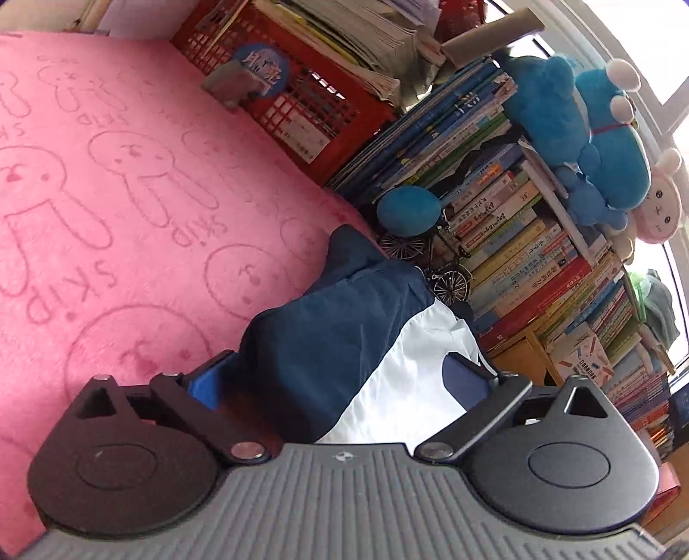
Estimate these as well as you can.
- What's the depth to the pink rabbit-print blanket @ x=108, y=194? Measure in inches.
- I'd estimate 5.0 in.
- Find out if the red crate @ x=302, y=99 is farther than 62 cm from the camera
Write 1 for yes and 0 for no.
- 0
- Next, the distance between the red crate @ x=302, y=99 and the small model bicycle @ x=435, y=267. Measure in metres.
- roughly 0.285 m
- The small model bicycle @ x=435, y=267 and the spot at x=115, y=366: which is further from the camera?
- That would be the small model bicycle @ x=435, y=267.
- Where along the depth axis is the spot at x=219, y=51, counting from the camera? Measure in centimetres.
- Roughly 33.6 cm from the viewpoint.
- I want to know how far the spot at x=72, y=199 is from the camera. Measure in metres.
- 0.106 m from the camera.
